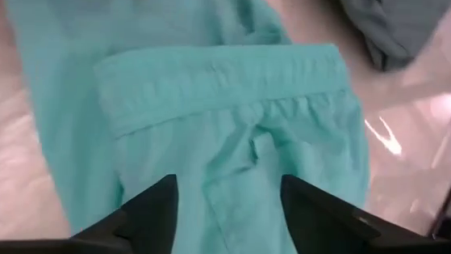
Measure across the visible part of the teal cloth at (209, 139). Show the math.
Real size ≈ 27.5 cm
Edges: (40, 139), (365, 139)
Apparent size = 365 - 40 = 325 px
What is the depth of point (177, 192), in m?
0.10
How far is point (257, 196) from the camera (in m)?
0.19
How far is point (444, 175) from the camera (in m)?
0.41
